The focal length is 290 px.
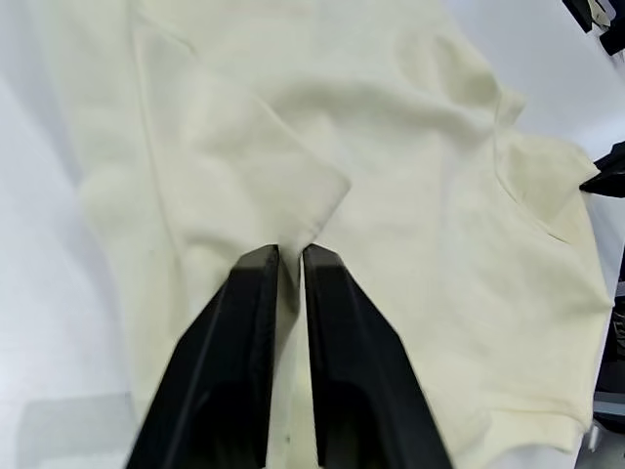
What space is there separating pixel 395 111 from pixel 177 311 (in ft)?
0.58

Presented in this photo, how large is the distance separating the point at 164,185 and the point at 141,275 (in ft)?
0.11

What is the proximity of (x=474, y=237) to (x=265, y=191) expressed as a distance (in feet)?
0.53

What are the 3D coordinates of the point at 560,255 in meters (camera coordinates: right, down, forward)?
(0.193, 0.005, 0.230)

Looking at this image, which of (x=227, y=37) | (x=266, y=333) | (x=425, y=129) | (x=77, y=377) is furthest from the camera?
(x=425, y=129)

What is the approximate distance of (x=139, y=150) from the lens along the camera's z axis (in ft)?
0.35

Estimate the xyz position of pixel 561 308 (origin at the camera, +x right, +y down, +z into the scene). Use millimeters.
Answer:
(185, 45, 220)

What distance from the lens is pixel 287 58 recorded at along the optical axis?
16.0cm

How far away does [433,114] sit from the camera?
21.0 centimetres

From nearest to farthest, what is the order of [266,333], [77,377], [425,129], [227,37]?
1. [266,333]
2. [77,377]
3. [227,37]
4. [425,129]

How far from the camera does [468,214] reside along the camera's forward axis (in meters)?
0.21

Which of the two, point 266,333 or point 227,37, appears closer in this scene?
point 266,333

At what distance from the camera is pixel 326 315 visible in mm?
63

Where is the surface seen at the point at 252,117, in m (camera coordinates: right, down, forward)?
(-0.026, -0.056, 0.127)

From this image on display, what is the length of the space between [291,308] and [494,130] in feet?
0.80

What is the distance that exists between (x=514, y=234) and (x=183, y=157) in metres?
0.23

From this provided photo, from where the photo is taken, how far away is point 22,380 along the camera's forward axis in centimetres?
8.7

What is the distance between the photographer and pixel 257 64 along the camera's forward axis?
0.15 metres

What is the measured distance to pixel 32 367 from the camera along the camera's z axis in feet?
0.29

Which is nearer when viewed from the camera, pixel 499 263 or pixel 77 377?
pixel 77 377

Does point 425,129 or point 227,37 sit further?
point 425,129

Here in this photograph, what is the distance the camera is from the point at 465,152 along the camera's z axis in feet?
0.74

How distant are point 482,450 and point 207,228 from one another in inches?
6.71
